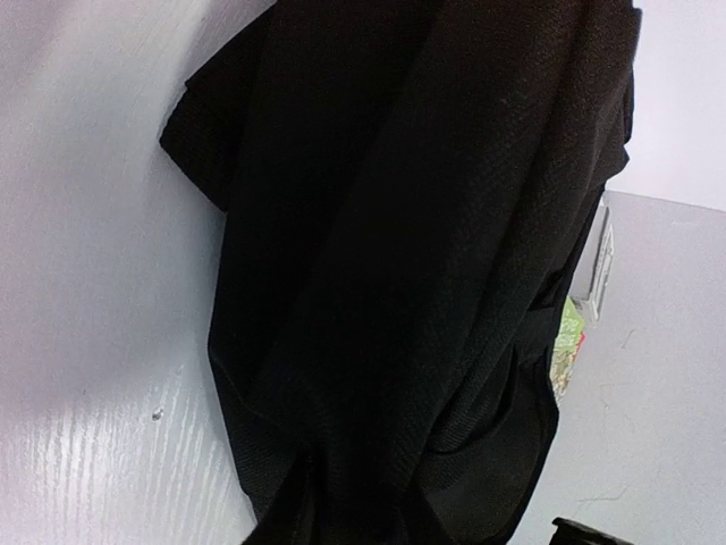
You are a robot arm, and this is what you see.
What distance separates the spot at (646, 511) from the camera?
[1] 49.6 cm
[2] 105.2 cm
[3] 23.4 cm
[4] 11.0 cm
1
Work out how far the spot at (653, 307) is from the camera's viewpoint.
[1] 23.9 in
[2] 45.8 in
1
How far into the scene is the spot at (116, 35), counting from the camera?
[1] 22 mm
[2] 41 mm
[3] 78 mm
3
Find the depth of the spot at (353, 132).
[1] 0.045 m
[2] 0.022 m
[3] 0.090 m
3
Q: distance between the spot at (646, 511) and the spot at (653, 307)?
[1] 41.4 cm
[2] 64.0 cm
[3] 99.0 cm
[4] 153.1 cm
1
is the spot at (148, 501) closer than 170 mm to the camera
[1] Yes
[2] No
1
